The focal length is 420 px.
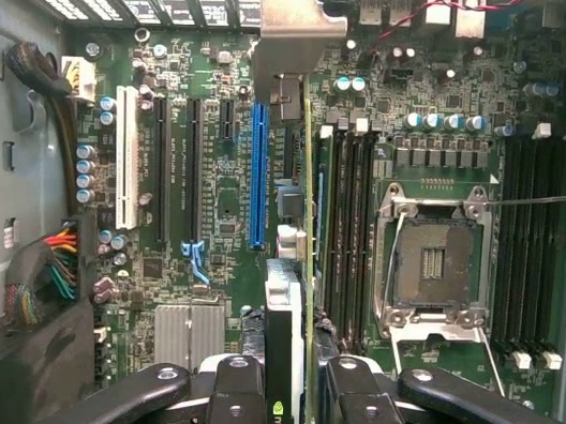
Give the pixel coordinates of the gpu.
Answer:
[308,217]

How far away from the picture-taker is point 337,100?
0.876 ft

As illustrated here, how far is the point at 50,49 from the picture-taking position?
236 millimetres

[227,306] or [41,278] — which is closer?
[41,278]

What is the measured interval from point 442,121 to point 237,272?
16.4 centimetres

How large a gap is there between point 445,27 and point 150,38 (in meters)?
0.177

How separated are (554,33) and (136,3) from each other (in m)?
0.257

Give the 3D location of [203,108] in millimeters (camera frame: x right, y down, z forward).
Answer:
(-50, -65, 260)

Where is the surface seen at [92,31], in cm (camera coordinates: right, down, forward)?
(-11.8, -11.2, 25.2)

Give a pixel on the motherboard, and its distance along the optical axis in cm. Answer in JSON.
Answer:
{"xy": [213, 208], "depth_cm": 26.9}

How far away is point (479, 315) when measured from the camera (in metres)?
0.286

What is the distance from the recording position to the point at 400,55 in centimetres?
25.6

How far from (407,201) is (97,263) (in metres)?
0.202

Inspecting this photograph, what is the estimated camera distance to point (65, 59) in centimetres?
23.1

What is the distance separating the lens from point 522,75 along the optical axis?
0.274 meters

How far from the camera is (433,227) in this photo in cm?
27.8

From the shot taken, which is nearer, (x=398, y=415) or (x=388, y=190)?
(x=398, y=415)

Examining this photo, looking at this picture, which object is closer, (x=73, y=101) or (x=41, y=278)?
(x=41, y=278)

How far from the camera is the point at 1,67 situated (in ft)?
0.627

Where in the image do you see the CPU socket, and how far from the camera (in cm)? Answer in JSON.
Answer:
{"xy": [436, 261], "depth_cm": 28.1}
